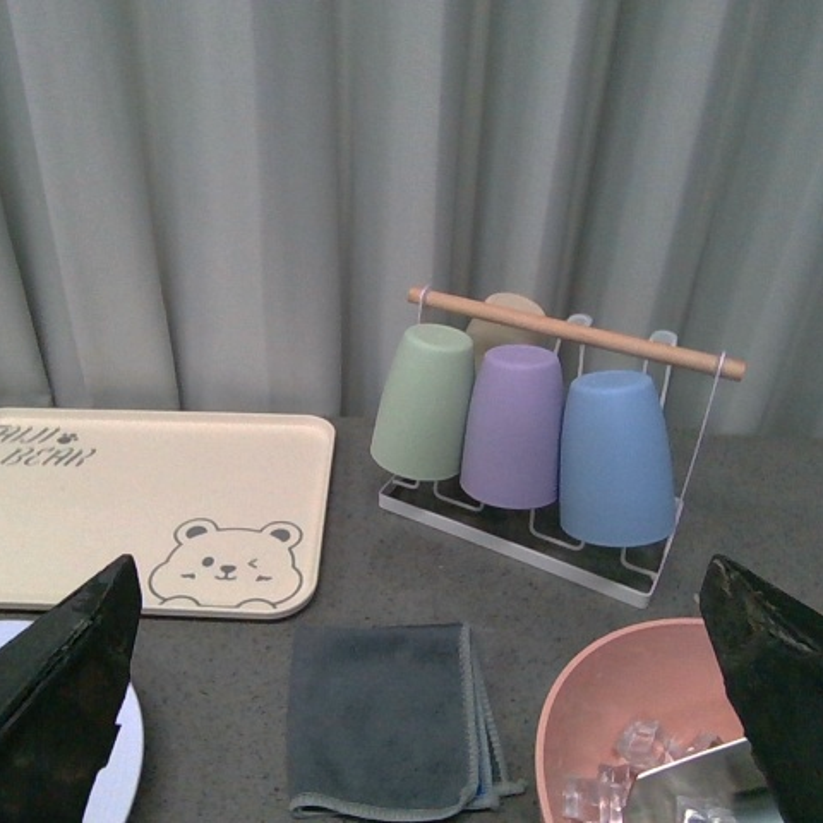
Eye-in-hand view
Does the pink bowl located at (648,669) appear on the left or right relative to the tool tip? right
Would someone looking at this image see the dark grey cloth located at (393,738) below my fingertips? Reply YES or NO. YES
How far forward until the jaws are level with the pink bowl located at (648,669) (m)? 0.175
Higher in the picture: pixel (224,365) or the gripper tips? pixel (224,365)
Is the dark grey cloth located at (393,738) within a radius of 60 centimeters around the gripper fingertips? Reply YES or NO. YES
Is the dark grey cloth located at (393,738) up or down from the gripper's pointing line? down
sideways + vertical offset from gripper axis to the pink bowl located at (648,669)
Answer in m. 0.152 right, then 0.231 down
